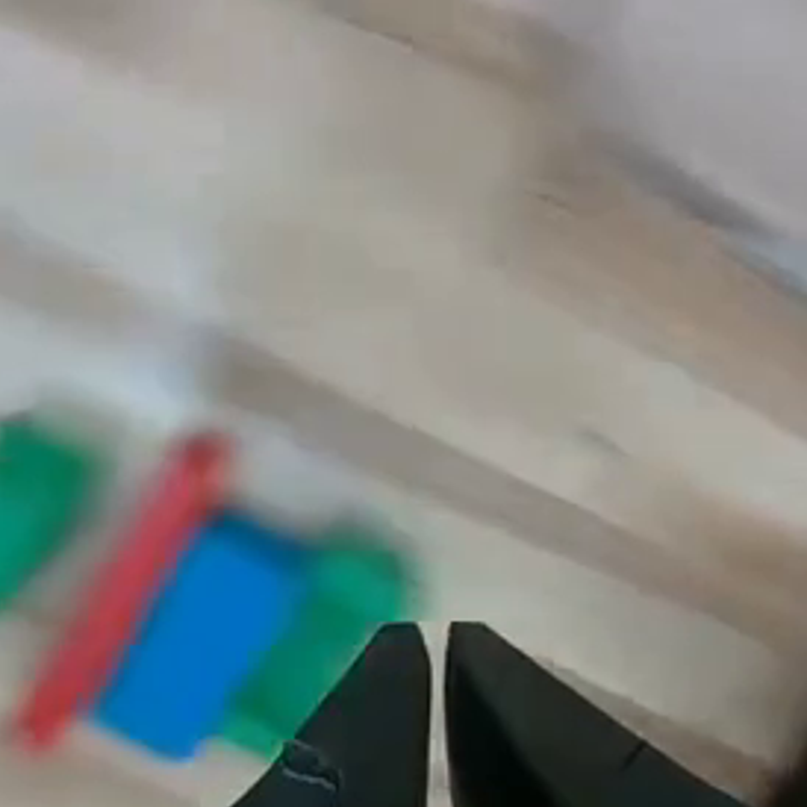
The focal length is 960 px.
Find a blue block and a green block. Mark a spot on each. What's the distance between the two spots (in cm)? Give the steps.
Blue block: pixel (219, 619), depth ≈ 24.0 cm
Green block: pixel (354, 599), depth ≈ 24.3 cm
Gap across the image ≈ 3.4 cm
Depth gap = 24.3 - 24.0 = 0.3 cm
Straight-line distance = sqrt(gap across the image^2 + depth gap^2) = sqrt(3.4^2 + 0.3^2) = 3.4 cm
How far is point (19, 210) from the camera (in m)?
0.250
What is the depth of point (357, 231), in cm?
24.6
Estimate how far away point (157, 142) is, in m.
0.244
